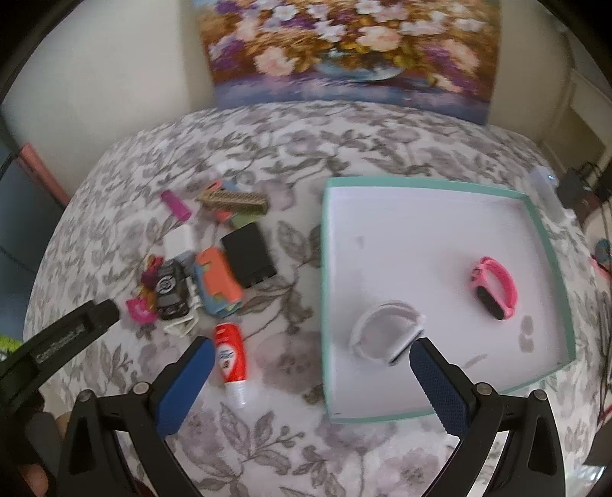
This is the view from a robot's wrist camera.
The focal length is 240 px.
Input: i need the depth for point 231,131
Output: 366 millimeters
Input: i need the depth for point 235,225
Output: 253 millimeters
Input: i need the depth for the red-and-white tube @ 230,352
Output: 184 millimeters
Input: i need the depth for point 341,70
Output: 323 millimeters
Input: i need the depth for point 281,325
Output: 210 millimeters
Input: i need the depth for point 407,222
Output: 238 millimeters
